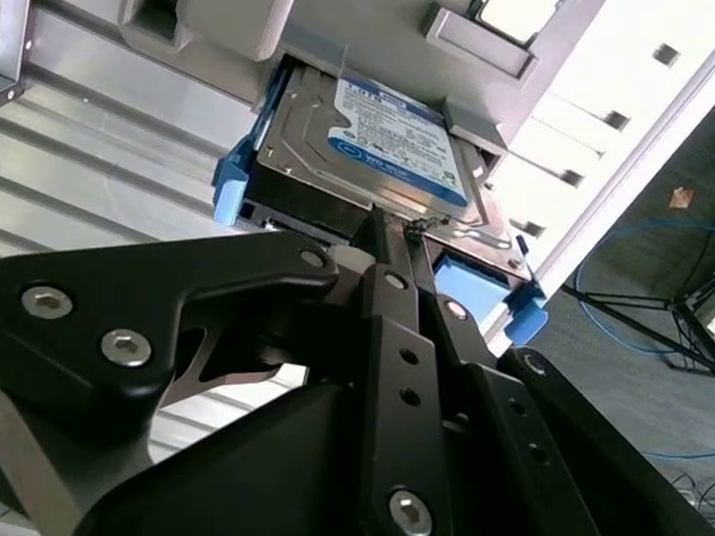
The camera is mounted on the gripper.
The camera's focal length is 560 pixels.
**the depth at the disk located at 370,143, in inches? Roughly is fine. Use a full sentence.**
Along the camera's viewing axis, the disk located at 370,143 is 9 in out.

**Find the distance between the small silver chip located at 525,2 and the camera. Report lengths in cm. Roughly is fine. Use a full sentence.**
Looking through the camera, the small silver chip located at 525,2 is about 27 cm away.

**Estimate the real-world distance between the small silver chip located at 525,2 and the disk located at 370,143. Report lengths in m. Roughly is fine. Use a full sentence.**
Between the small silver chip located at 525,2 and the disk located at 370,143, the distance is 0.12 m.

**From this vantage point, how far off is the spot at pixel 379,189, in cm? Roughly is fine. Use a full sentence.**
The spot at pixel 379,189 is at a depth of 19 cm.

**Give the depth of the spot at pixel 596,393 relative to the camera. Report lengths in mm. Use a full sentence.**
The distance between the lens and the spot at pixel 596,393 is 1596 mm.

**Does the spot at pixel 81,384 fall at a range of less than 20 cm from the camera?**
Yes

